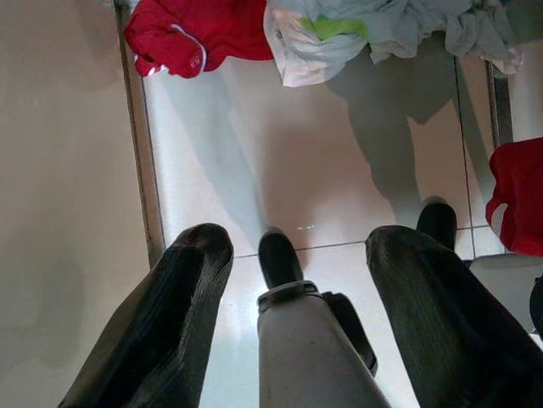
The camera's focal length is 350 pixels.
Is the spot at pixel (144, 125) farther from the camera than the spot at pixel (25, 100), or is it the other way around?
the spot at pixel (144, 125)
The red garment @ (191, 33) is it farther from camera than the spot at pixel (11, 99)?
yes
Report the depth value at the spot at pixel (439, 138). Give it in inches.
23.9 inches
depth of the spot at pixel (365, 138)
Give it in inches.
23.9 inches
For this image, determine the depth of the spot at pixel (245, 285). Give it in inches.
25.0 inches
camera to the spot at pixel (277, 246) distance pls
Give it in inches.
24.2 inches
